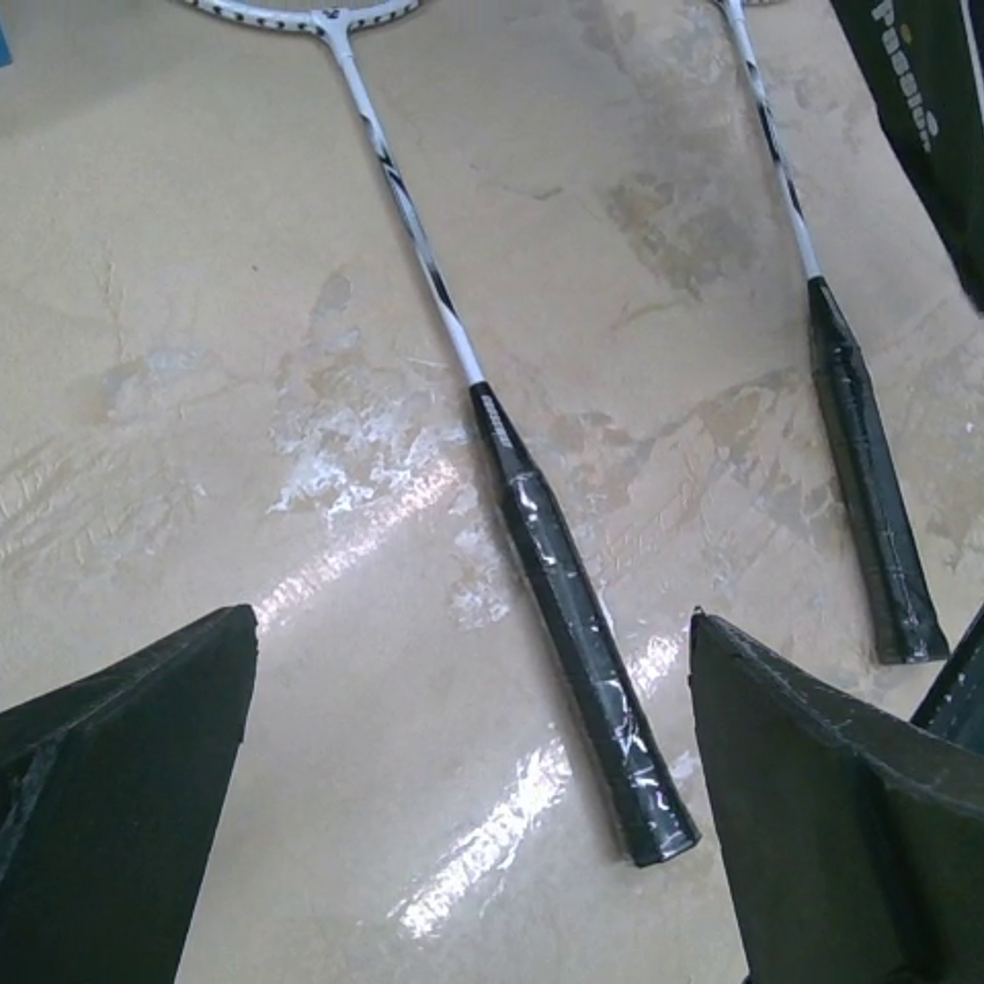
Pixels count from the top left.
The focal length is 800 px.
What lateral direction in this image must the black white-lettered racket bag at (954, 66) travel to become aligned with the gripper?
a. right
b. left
b
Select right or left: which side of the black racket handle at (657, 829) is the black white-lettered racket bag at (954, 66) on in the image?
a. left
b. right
b
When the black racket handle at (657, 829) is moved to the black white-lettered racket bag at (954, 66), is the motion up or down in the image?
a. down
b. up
b
